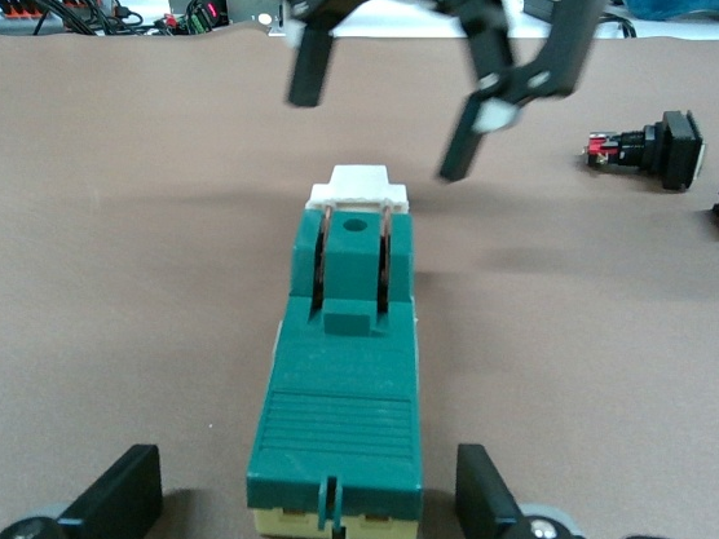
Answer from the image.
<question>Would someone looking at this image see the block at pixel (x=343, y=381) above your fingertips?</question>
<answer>yes</answer>
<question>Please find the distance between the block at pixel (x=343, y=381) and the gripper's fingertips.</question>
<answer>0.043 m</answer>
